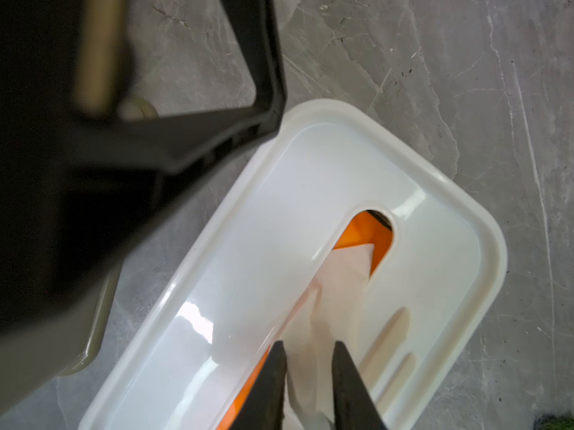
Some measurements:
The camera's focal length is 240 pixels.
Query: Judging from the image, how far is point (419,134) from point (498,34) in cm?
Result: 13.6 centimetres.
Query: What's the camera's distance to point (300,82) in cm?
Result: 20.3 centimetres.
Query: distance camera point (498,34)
(in cm)
Result: 23.0 centimetres.
Query: How far does point (540,344) sit from point (524,332) in cm?
Result: 2.7 centimetres.
Query: Estimate the distance from the camera to point (540,344). (in cm)
Result: 24.1 centimetres.
